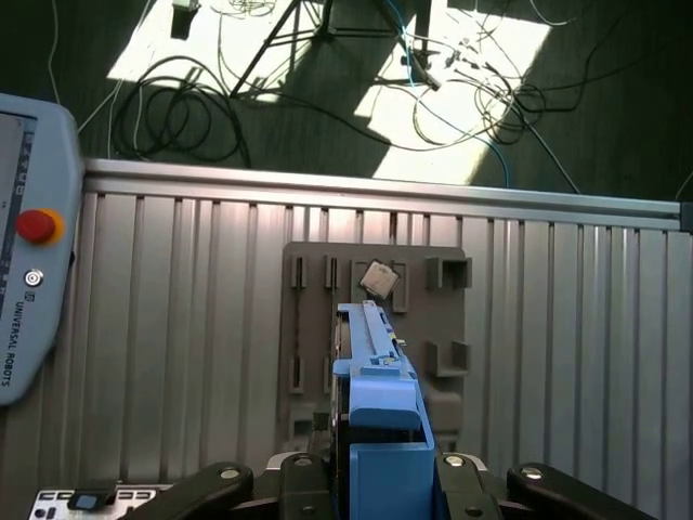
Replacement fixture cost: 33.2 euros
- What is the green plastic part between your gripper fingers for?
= The plastic part between my gripper fingers is blue, not green, and I can't tell for sure what it's for.
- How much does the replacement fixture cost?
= The replacement fixture costs 33.2 euros.
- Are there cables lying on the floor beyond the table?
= Yes, several cables.
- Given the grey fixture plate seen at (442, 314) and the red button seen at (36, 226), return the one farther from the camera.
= grey fixture plate
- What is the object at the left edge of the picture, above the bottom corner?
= It is a Universal Robots control pendant.
